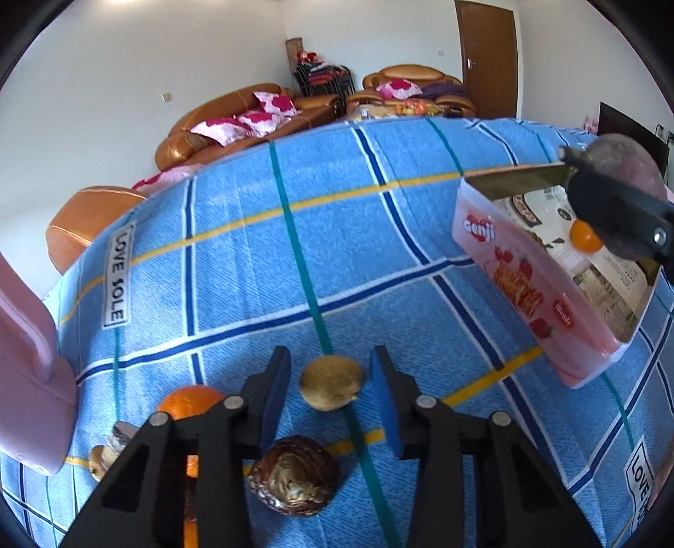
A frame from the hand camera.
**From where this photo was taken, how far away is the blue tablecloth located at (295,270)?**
~16.2 cm.

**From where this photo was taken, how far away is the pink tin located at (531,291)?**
~10.9 cm.

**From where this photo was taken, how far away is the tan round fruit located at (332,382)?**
~10.0 cm.

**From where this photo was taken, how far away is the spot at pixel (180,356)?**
~13.6 cm.

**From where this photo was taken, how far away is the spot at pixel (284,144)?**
~19.7 cm.

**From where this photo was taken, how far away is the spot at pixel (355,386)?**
~10.2 cm.

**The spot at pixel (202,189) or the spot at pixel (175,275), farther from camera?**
The spot at pixel (202,189).

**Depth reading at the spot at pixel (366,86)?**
~266.9 cm.

